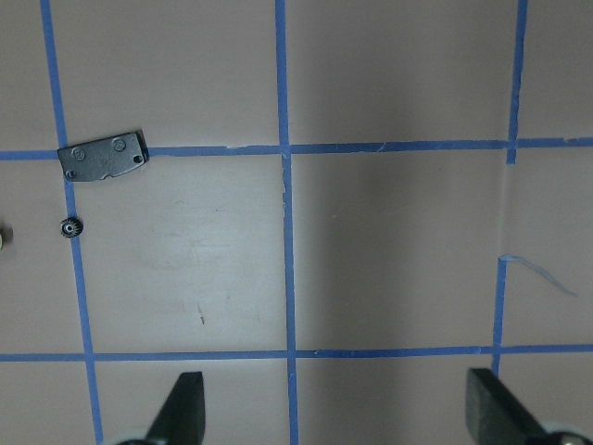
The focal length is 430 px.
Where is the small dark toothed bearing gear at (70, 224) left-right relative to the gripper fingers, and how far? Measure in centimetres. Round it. Close to 27 centimetres to the left.
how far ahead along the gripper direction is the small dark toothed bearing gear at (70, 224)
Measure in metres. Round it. 0.31 metres in the pointing direction.
